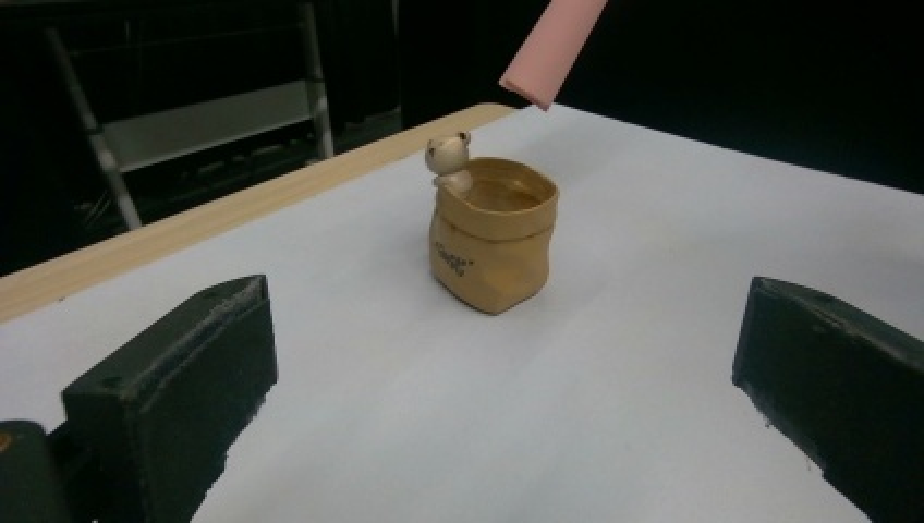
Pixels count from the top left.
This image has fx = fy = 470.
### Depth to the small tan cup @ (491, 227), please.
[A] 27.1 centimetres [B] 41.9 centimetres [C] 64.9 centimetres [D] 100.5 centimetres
[A]

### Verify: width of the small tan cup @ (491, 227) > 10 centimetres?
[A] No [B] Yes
[A]

